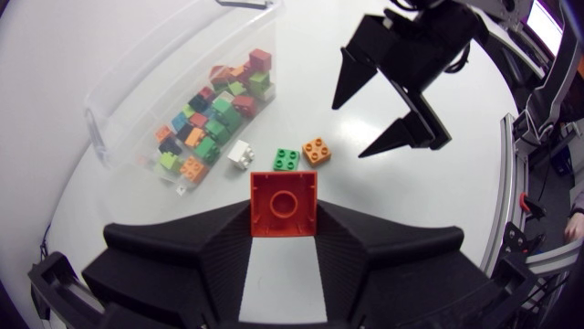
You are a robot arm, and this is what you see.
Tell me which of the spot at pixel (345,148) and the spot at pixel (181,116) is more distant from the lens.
the spot at pixel (345,148)

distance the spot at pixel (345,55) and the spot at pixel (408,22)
9.9 cm

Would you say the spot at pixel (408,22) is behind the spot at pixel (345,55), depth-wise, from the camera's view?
nope

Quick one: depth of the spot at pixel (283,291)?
22.4 cm

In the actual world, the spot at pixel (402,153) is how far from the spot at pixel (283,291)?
26.9 cm

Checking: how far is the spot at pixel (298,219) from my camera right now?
9.4 cm

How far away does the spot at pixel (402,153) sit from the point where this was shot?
29.0 cm

